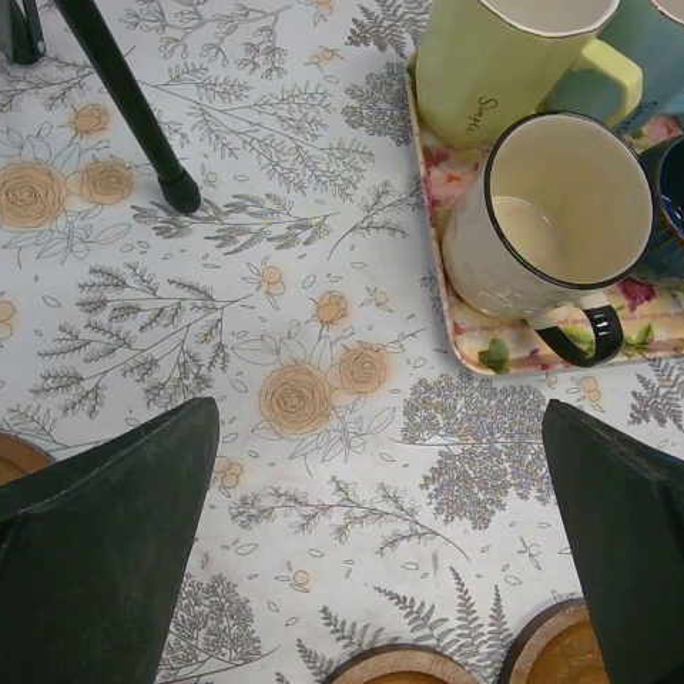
To reach the floral tray at pixel x=664, y=321, the yellow-green cup at pixel x=493, y=56 would have to move horizontally in the image, toward the right.
Vertical direction of the yellow-green cup at pixel x=493, y=56 from the floral tray at pixel x=664, y=321 in the frame: up
